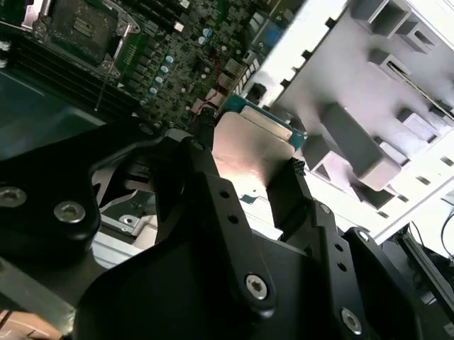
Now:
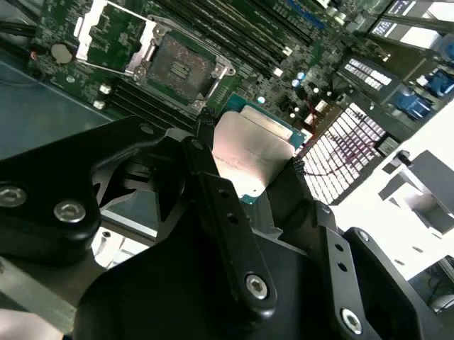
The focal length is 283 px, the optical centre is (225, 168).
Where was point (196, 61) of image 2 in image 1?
[98, 17]
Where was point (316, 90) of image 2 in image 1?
[224, 48]
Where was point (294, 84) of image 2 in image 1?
[201, 42]
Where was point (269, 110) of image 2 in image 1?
[184, 72]
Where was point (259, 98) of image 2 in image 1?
[167, 58]
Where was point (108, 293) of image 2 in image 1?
on the gripper
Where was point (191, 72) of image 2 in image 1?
[94, 30]
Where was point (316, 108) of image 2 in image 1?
[227, 68]
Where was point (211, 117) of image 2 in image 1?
on the gripper
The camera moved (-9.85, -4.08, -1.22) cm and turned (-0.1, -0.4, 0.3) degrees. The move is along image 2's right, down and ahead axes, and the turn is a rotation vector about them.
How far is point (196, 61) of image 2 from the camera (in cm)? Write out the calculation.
Match in image 1: (98, 17)
Lens distortion: small
Corrected for the turn = (98, 17) rotated by (0.1, 0.4, -0.3) degrees = (99, 17)
Shift in x = 99 - 196 = -97 px
Pixels from centre = 99 - 225 = -126 px
Depth = (focal length * move right - pixels from centre * move ahead) / shift = (283 * (-9.85) - (-126) * (-1.22)) / (-97) = (-2787.55 - 153.72) / (-97) = -2941.27 / (-97) = 30.3 cm
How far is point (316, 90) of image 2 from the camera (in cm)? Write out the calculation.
Match in image 1: (224, 48)
Lens distortion: small
Corrected for the turn = (224, 48) rotated by (0.1, 0.4, -0.3) degrees = (225, 47)
Shift in x = 225 - 316 = -91 px
Pixels from centre = 225 - 225 = 0 px
Depth = (focal length * move right - pixels from centre * move ahead) / shift = (283 * (-9.85) - 0 * (-1.22)) / (-91) = (-2787.55 - 0) / (-91) = -2787.55 / (-91) = 30.6 cm
